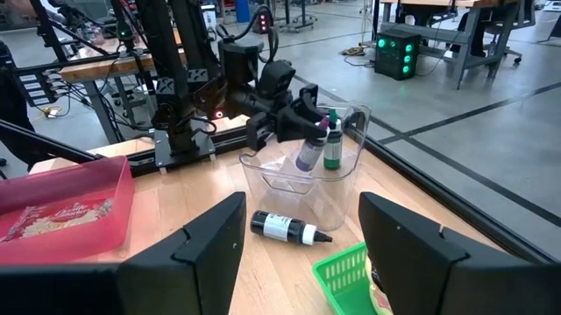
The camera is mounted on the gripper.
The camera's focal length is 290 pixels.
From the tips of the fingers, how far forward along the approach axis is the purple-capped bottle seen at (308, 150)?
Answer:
Around 36.1 centimetres to go.
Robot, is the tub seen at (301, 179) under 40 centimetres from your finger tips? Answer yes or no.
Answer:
Yes.
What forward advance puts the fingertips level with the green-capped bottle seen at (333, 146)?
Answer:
Approximately 38.4 centimetres.
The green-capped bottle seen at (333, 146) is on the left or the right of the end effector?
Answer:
Right.
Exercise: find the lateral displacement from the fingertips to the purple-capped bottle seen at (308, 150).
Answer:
3.9 centimetres right.
